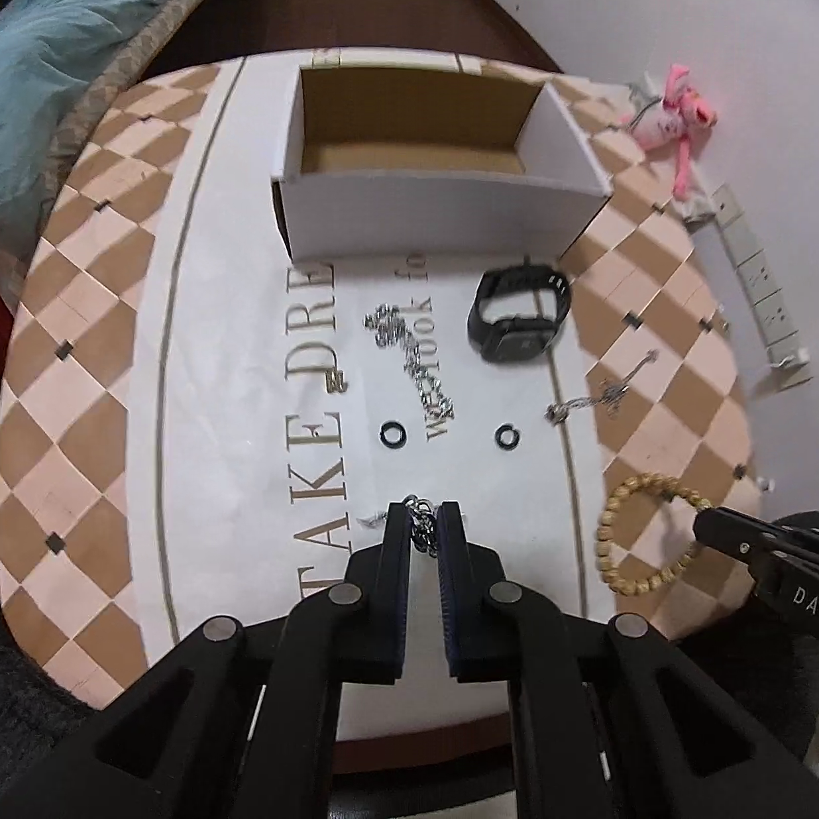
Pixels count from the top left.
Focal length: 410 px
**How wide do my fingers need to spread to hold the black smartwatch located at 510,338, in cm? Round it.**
roughly 5 cm

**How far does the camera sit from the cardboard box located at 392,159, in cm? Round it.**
roughly 26 cm

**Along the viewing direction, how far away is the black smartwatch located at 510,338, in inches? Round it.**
roughly 9 in

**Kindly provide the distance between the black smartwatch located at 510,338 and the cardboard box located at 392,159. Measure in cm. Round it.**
roughly 16 cm

